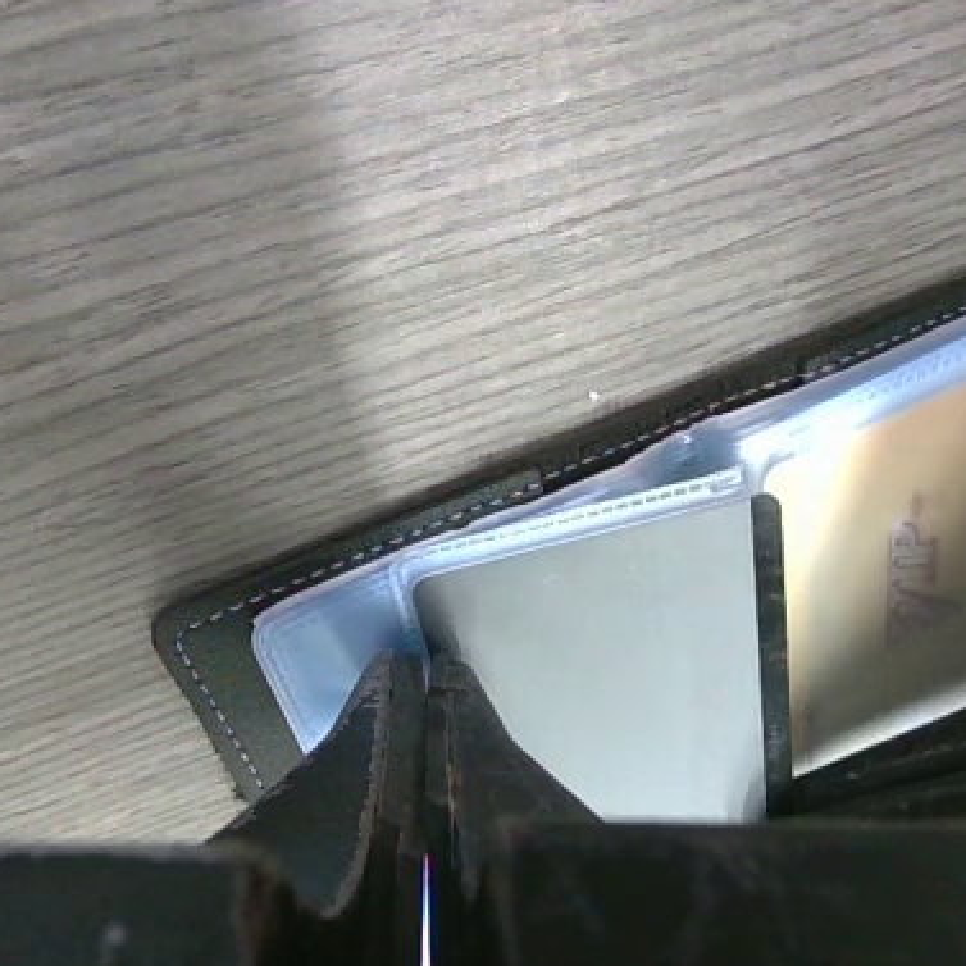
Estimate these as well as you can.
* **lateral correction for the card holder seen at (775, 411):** right
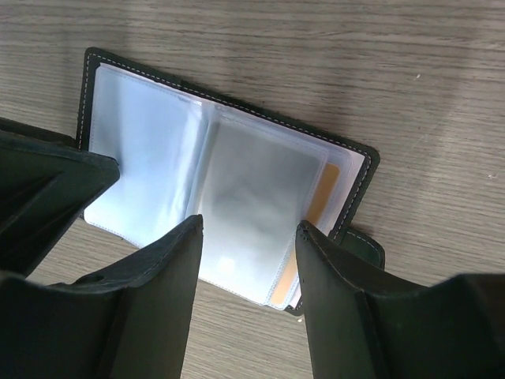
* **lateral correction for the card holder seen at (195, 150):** left
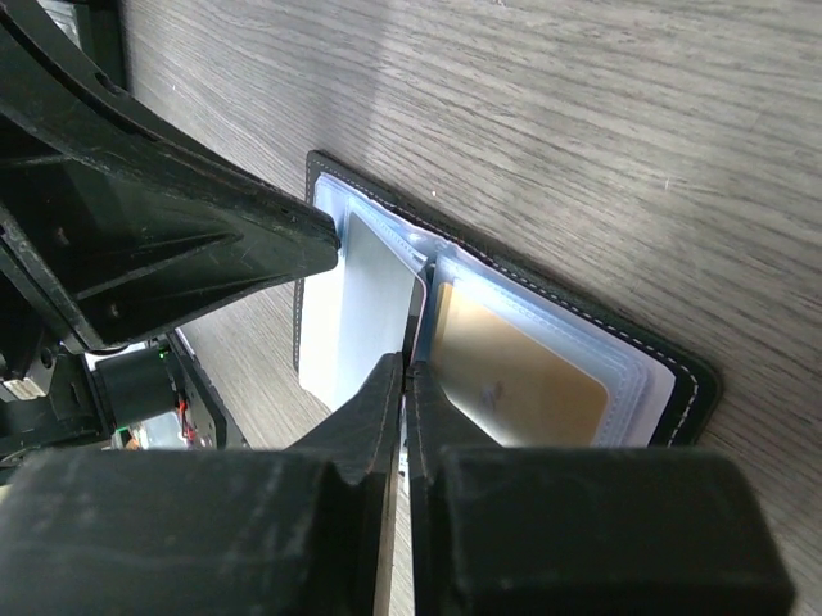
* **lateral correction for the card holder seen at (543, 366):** right
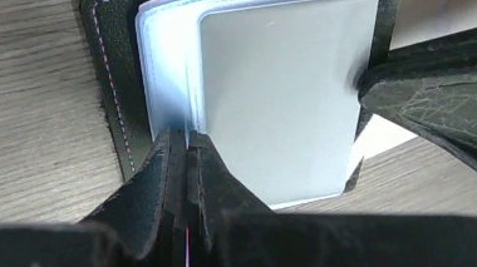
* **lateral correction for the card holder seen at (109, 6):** left
